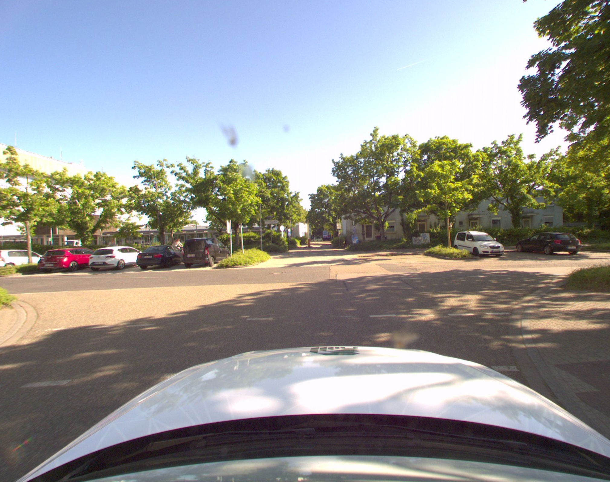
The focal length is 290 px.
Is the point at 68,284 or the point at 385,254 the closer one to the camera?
the point at 68,284

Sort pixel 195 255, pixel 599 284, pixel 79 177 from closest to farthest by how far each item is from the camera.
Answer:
1. pixel 599 284
2. pixel 195 255
3. pixel 79 177

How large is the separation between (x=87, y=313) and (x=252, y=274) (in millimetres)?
6340

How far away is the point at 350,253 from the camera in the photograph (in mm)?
23016

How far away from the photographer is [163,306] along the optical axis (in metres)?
7.26

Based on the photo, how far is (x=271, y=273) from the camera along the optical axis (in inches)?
515

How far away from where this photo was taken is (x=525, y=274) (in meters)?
9.45

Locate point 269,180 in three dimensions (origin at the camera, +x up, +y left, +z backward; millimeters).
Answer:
(5805, 3269, -28698)

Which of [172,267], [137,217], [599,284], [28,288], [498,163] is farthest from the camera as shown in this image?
[137,217]

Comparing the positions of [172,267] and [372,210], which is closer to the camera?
[172,267]

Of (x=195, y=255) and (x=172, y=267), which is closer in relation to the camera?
(x=195, y=255)

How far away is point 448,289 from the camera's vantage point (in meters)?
7.54

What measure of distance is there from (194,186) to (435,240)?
833 inches

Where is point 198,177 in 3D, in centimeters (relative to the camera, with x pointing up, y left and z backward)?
(527, 876, -2545)

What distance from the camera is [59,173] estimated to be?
28.5 m

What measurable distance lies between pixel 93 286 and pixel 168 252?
801 centimetres

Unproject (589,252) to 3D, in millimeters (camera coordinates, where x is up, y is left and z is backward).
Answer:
(-763, -18156, -17218)

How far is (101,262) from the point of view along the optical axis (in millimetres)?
19124

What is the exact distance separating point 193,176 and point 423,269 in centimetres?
2330

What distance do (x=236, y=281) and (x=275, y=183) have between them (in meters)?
19.5

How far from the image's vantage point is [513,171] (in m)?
22.0

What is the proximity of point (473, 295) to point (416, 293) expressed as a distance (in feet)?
4.28

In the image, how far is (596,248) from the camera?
1915 centimetres
